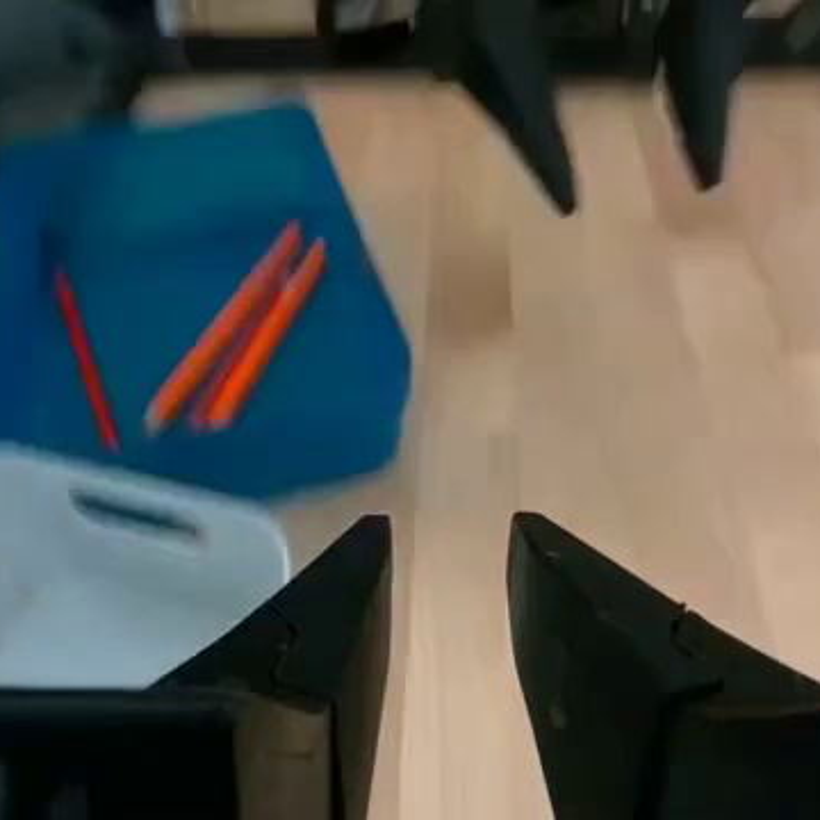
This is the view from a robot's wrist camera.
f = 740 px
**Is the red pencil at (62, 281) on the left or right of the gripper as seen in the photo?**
Left.

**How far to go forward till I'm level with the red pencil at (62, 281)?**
34.4 cm.

